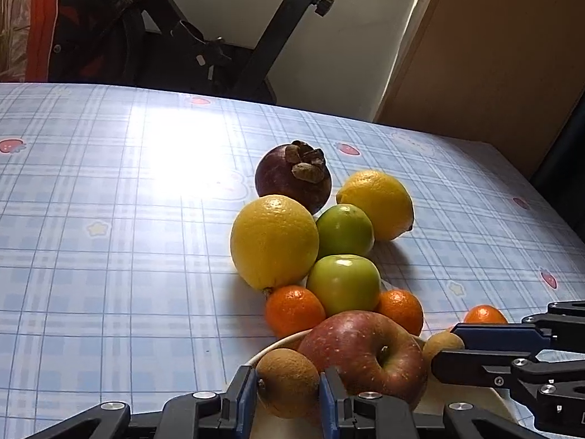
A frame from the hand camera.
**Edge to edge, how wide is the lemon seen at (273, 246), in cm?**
5 cm

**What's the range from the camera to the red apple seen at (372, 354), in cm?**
18 cm

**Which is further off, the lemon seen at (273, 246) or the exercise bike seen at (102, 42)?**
the exercise bike

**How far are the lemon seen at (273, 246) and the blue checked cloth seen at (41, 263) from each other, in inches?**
6 in

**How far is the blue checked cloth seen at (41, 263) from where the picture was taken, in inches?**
9 in

